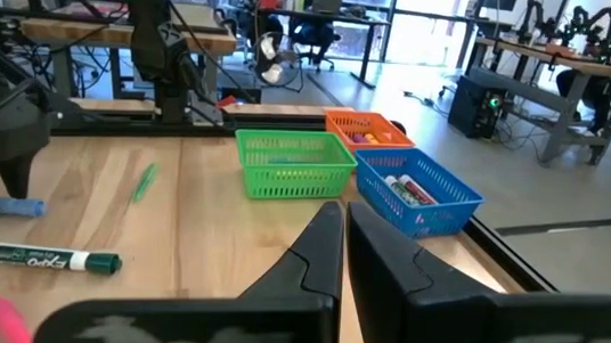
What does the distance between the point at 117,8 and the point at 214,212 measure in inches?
61.04

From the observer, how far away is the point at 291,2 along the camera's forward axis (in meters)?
3.781

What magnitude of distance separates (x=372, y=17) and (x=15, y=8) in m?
3.661

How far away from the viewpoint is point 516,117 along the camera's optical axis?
3.566 metres

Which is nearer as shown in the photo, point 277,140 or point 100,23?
point 277,140

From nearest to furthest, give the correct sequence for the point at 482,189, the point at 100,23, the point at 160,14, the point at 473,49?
the point at 160,14
the point at 100,23
the point at 482,189
the point at 473,49

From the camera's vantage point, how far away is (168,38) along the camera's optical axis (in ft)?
1.773

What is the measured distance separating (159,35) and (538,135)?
3678 mm

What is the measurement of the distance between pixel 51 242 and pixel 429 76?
194.59 inches

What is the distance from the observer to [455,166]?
267.6 cm

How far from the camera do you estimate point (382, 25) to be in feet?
14.089

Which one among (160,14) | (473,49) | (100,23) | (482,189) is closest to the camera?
(160,14)

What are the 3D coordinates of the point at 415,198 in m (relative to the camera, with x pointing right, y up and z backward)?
(0.150, -0.037, -0.502)

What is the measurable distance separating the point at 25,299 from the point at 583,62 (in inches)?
132.70

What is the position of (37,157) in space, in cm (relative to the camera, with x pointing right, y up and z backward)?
(-36.4, 1.9, -50.9)

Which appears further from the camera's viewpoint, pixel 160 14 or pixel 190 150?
pixel 190 150

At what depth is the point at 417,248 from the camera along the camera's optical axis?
0.249 feet

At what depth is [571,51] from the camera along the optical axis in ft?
9.196

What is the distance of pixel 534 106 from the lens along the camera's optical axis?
11.486 ft

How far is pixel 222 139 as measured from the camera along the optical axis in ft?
2.094

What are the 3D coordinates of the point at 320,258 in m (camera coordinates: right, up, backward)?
(0.003, -0.016, -0.071)

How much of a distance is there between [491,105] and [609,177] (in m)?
1.045

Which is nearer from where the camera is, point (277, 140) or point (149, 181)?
point (149, 181)
